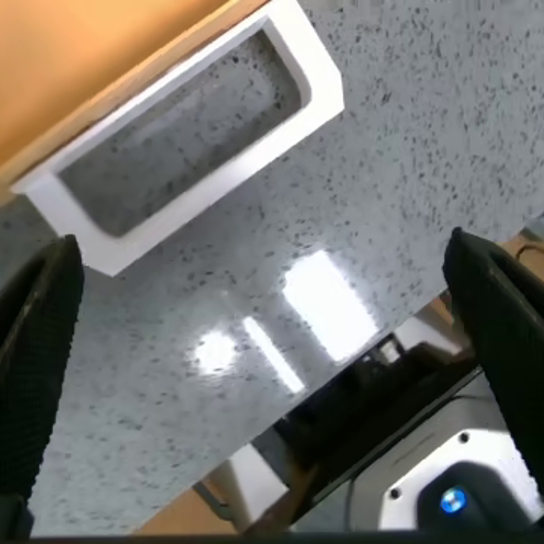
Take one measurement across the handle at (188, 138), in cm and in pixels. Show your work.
Real size ~ 14.5 cm
Opposite edges: (57, 233), (321, 43)
Size in pixels = sqrt((321 - 57)**2 + (233 - 43)**2) = 325 px
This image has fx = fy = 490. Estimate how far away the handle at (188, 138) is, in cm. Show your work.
Distance from the camera = focal length * real size / size in pixels = 490 * 14.5 / 325 = 21.9 cm
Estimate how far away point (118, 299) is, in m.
0.254
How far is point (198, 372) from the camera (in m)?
0.264
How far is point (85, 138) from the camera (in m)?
0.201
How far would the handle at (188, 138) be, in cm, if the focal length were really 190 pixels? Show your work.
Distance from the camera = focal length * real size / size in pixels = 190 * 14.5 / 325 = 8.5 cm
